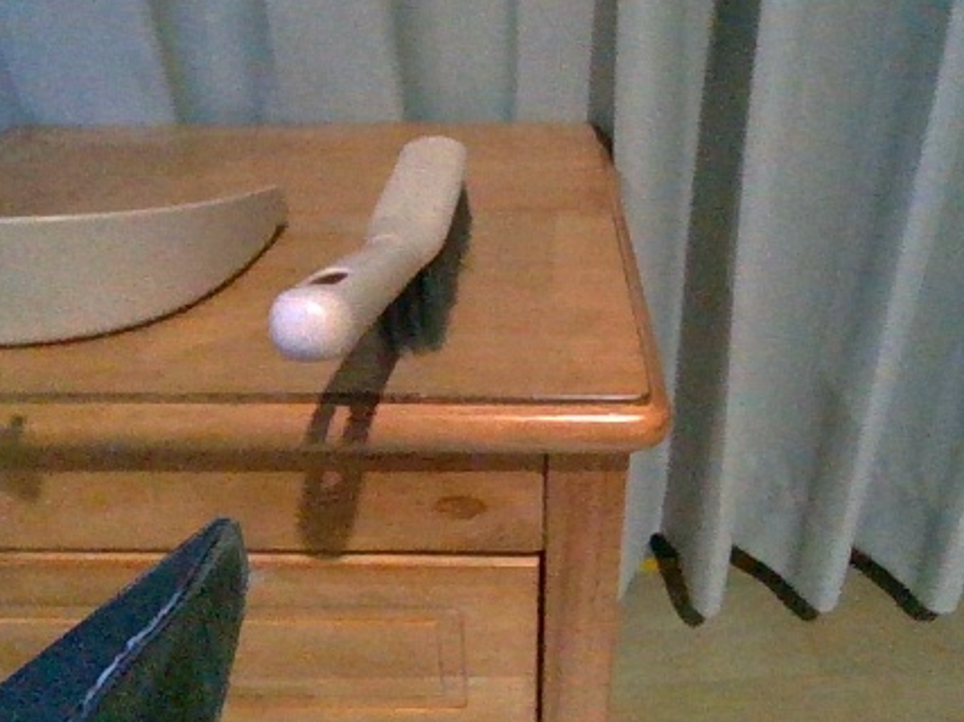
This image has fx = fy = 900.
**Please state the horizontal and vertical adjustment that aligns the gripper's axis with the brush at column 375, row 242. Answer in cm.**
Move the gripper 7.0 cm to the left and 7.2 cm down.

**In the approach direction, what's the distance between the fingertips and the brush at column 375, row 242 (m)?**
Close to 0.257 m.

